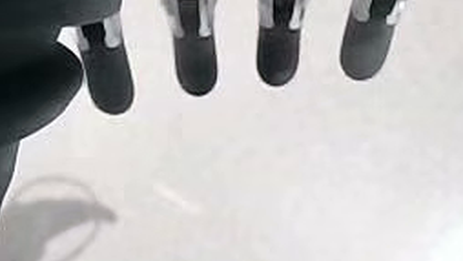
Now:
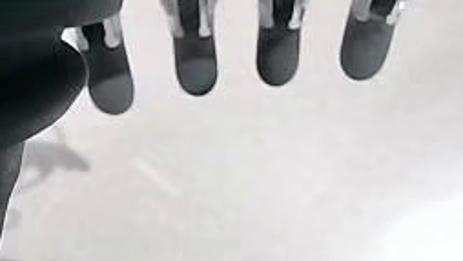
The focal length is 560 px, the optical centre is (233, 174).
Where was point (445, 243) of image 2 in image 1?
out of view
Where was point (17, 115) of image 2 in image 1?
on the gripper
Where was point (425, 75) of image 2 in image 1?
out of view
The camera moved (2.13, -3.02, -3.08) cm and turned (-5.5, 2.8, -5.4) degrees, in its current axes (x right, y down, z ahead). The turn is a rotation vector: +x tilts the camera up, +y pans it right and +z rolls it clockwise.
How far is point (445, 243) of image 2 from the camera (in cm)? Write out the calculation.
In image 1: out of view, so can't triangulate
Estimated depth ≈ 55.9 cm
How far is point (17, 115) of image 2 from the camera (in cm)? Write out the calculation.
In image 1: it moves with the camera, so can't triangulate
Estimated depth ≈ 6.5 cm
